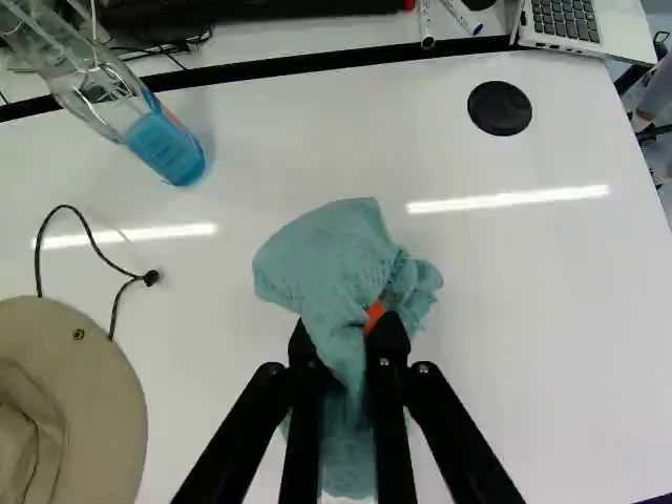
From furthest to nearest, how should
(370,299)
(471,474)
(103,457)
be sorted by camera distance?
(103,457) > (370,299) > (471,474)

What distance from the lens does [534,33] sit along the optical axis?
0.348 m

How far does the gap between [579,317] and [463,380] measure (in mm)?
160

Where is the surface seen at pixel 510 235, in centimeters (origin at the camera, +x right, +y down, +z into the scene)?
(20.9, -3.2, 31.3)

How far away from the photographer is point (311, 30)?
1.225ft

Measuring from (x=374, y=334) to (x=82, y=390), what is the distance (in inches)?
14.45

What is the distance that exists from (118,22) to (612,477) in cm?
86.1

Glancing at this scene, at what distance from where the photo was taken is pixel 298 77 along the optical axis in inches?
14.29

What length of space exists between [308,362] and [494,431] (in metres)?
0.267

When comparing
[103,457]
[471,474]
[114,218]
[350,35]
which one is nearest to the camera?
[471,474]

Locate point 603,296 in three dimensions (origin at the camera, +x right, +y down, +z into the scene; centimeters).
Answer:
(31.3, 4.3, 29.6)

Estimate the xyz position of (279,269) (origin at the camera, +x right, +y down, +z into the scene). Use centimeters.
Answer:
(-3.0, 0.4, 11.6)

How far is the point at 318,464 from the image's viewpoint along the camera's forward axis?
86 millimetres

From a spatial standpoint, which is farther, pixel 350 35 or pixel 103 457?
pixel 350 35

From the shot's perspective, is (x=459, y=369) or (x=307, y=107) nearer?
(x=459, y=369)

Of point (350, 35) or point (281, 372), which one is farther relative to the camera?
point (350, 35)

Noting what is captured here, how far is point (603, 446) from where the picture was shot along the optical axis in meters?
0.262

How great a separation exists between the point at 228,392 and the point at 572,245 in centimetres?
44.9

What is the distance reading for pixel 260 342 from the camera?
0.291 meters

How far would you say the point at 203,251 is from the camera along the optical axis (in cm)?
31.5

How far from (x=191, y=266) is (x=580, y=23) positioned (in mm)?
654

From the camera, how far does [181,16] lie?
0.352m

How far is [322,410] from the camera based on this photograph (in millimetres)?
113
